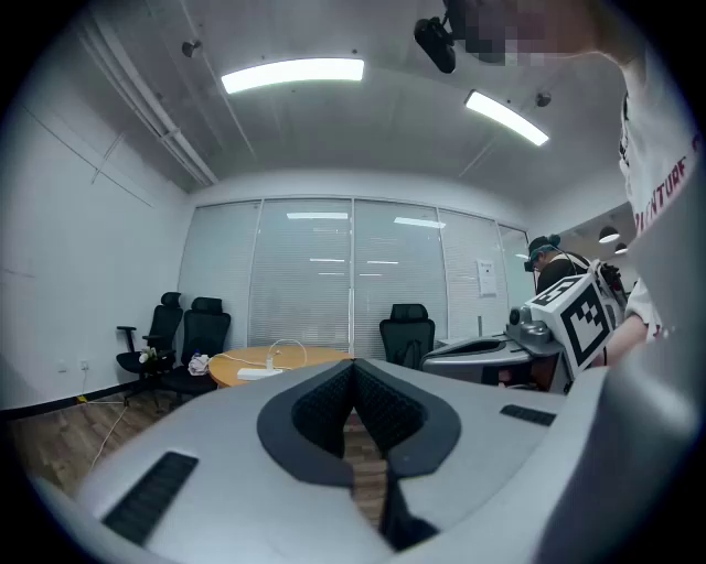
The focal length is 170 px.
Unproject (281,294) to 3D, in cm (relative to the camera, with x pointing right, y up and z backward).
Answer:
(-69.9, -15.8, -158.9)

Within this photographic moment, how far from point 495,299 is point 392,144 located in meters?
2.545

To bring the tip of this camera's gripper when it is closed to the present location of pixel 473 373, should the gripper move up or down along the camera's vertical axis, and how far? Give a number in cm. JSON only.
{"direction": "down", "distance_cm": 3.1}

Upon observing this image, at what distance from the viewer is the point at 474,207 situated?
6.401ft

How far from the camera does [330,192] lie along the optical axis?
5.940 feet

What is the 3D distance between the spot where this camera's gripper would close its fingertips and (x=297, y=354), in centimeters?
128.9

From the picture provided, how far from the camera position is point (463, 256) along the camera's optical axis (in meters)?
1.797

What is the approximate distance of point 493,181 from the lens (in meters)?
2.069

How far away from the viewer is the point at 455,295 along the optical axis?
1.702 metres

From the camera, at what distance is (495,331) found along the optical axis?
1669 mm

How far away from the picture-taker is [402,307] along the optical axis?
144.2cm

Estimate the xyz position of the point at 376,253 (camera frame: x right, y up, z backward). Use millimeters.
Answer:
(263, 264, -1718)

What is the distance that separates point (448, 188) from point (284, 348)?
2772 mm

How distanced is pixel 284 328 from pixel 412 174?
243.4 centimetres

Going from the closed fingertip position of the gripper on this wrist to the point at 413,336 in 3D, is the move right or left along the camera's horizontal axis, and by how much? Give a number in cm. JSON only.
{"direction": "right", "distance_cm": 53.2}

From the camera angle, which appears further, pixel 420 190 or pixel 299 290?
pixel 420 190

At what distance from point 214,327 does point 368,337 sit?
5.117 ft

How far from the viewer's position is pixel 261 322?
1.530 meters

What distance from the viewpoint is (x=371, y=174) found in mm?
1890

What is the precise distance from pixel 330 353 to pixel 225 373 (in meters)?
0.805

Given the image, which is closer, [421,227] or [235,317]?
[235,317]

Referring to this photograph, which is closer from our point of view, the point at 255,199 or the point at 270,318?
the point at 270,318

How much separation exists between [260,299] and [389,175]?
6.957 feet

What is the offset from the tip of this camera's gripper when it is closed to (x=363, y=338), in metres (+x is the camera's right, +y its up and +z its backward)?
(0.108, -0.532, -1.453)

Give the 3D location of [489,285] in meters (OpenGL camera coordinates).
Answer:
(1.749, -0.088, -1.761)
